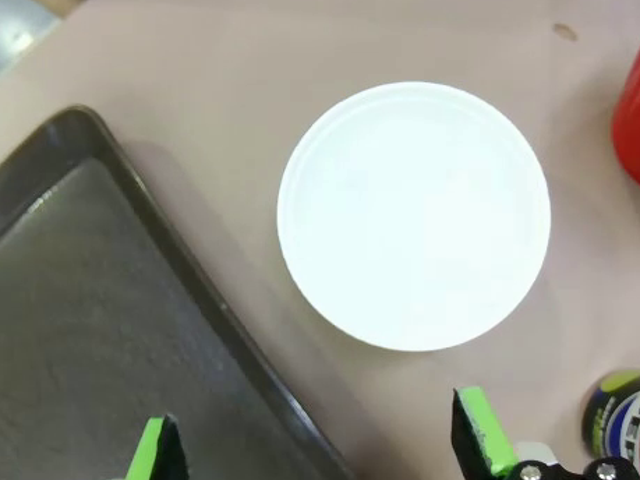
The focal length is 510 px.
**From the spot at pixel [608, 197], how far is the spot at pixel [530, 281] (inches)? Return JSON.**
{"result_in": 3.6}

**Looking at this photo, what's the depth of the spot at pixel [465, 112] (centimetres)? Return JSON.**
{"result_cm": 20.2}

